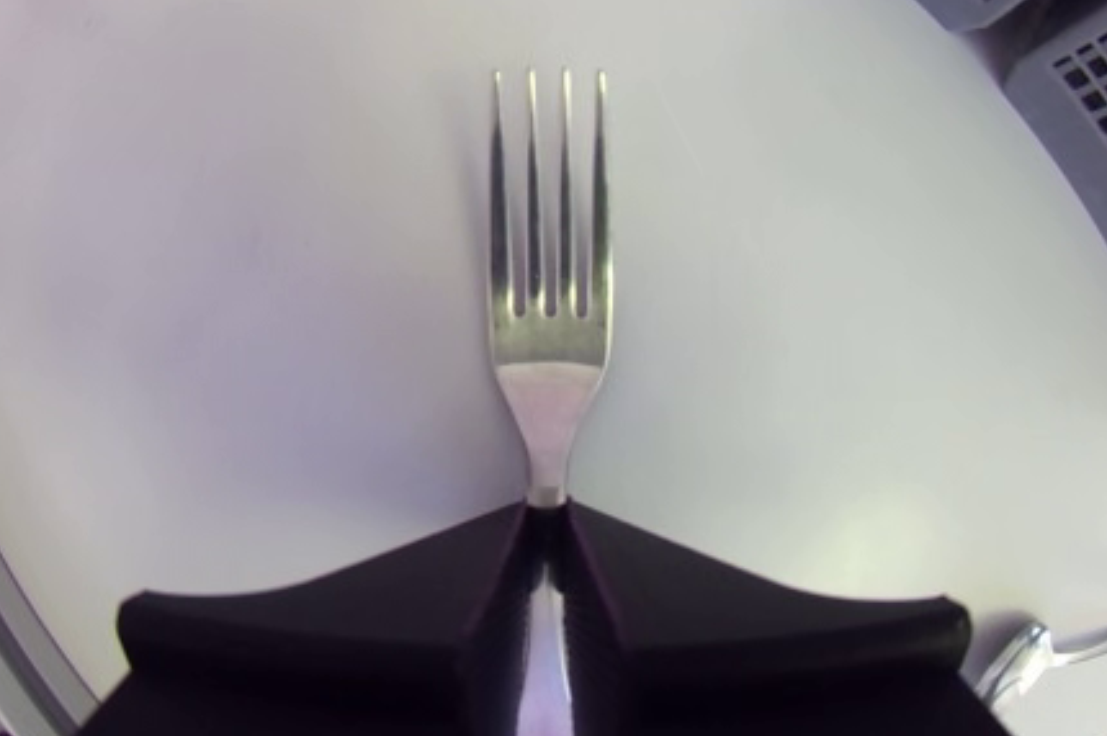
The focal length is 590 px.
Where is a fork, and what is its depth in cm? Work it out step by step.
Pixel: (552, 299)
Endpoints: (490, 289), (611, 289)
Span in pixels = 611 - 490 = 121 px
Real span ≈ 2.3 cm
Distance = focal length * real span / span in pixels = 590 * 2.3 / 121 = 11.2 cm
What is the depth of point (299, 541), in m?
0.119
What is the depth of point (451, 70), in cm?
11.5
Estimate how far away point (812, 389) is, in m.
0.115
